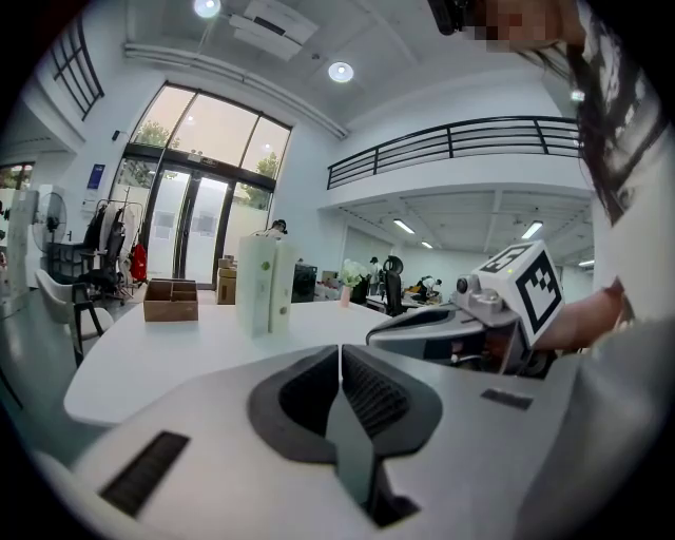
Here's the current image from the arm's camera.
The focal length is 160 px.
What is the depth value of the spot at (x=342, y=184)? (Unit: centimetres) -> The depth is 378.7 cm.
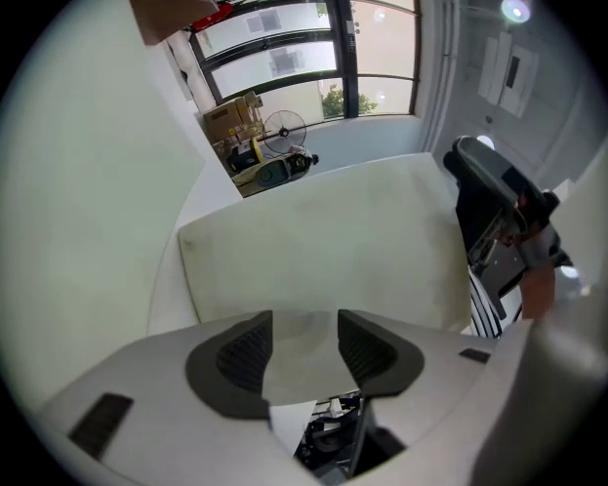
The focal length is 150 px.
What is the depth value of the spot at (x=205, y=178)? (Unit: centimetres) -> The depth is 21.5 cm.
